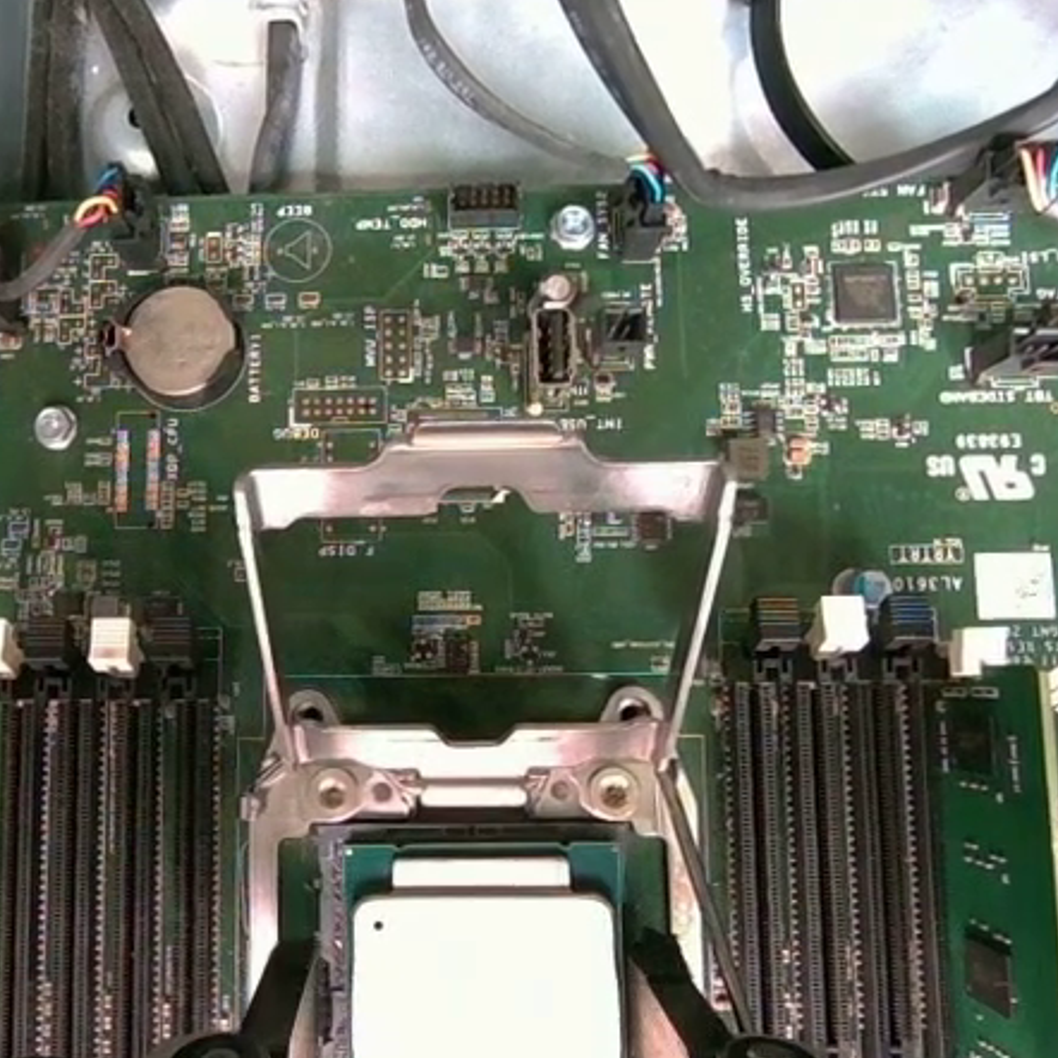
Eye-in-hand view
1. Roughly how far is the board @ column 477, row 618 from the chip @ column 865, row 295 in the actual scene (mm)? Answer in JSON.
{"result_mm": 90}
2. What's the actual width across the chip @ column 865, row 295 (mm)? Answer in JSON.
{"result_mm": 11}
